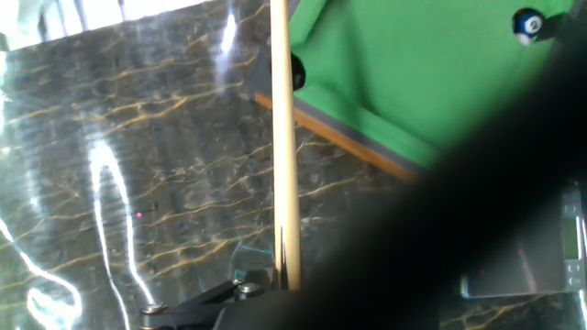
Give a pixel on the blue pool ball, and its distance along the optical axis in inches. [528, 26], 15.7 in
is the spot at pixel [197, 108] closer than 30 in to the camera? Yep.
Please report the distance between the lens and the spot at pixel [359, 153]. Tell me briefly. Close to 16.0 in.
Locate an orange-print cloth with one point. No orange-print cloth in view, so I can't say.
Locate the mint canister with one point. This image doesn't seem to have a mint canister in it.
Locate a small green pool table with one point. [403, 74]
